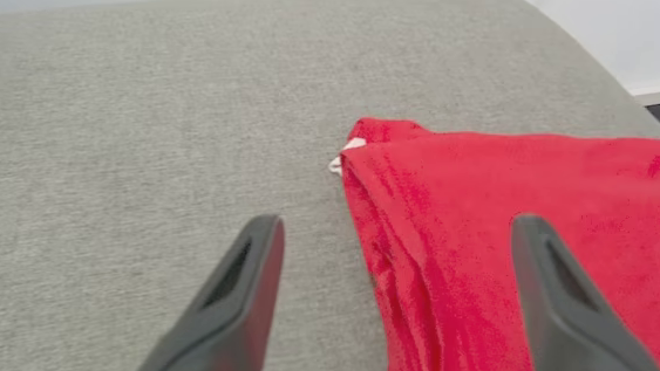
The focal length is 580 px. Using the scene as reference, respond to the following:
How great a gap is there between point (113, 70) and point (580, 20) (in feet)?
1.931

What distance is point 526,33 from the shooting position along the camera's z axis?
1.260 feet

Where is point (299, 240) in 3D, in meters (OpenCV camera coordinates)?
(-0.012, 0.022, 0.235)

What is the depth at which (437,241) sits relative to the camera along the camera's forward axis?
0.648ft

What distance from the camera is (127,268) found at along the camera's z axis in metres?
0.223

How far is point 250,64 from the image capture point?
0.333 m

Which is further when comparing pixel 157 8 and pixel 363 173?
pixel 157 8

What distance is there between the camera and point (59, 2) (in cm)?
57.9

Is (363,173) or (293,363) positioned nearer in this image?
(293,363)

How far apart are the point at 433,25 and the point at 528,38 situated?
6.5 centimetres

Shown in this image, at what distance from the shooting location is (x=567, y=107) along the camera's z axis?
315 mm

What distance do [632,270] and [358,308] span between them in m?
0.098

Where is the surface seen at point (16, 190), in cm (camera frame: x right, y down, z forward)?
(-13.2, 0.2, 25.4)

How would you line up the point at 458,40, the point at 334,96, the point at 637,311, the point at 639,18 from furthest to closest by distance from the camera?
the point at 639,18, the point at 458,40, the point at 334,96, the point at 637,311

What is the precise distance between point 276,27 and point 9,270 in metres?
0.217

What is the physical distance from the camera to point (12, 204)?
0.814 feet

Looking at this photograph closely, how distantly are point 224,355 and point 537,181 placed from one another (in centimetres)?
16.9

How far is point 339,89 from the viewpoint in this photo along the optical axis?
0.315 metres

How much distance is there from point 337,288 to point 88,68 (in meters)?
0.205

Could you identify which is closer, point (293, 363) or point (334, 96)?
point (293, 363)

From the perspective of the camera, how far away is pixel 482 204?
210 millimetres

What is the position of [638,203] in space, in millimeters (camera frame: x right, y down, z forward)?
(113, 6, 200)

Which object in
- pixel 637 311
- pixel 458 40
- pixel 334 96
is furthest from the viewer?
pixel 458 40
